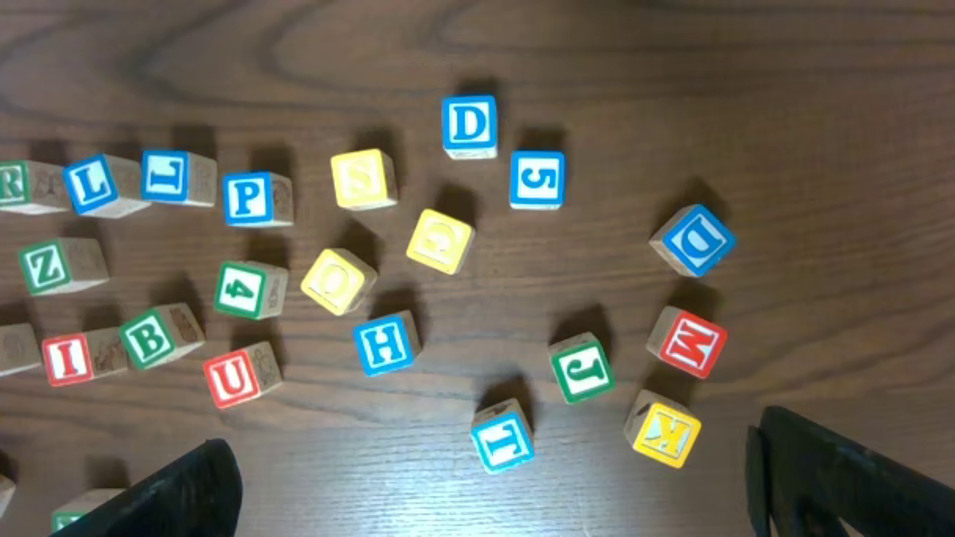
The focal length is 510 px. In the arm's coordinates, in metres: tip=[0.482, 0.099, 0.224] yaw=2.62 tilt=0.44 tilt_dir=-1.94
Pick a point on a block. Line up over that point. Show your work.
Block: pixel (663, 426)
Where the gripper would land: (507, 338)
Gap right in the image ≈ 0.090 m
Gap up in the image ≈ -0.046 m
Image right, in the arm's axes = (cos(yaw), sin(yaw)) = (cos(2.62), sin(2.62)) = (-0.867, 0.498)
Image up, in the arm's axes = (-sin(yaw), cos(yaw)) = (-0.498, -0.867)
Move = gap right × image right + gap up × image up = 0.090 × (-0.867, 0.498) + (-0.046) × (-0.498, -0.867) = (-0.055, 0.085) m
Target = tip + move = (0.482, 0.099) + (-0.055, 0.085) = (0.427, 0.184) m
Distance to move = √((-0.055)² + 0.085²) = 0.101 m
Lined up already (within 0.02 m)? 0.101 ≥ 0.02, so no
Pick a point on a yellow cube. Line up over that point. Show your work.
Yellow cube: pixel (443, 236)
Where the gripper would land: (507, 338)
Gap right in the image ≈ -0.035 m
Gap up in the image ≈ 0.062 m
Image right, in the arm's axes = (cos(yaw), sin(yaw)) = (cos(2.62), sin(2.62)) = (-0.867, 0.498)
Image up, in the arm's axes = (-sin(yaw), cos(yaw)) = (-0.498, -0.867)
Move = gap right × image right + gap up × image up = -0.035 × (-0.867, 0.498) + 0.062 × (-0.498, -0.867) = (-0.001, -0.071) m
Target = tip + move = (0.482, 0.099) + (-0.001, -0.071) = (0.481, 0.028) m
Distance to move = √((-0.001)² + (-0.071)²) = 0.071 m
Lined up already (within 0.02 m)? 0.071 ≥ 0.02, so no
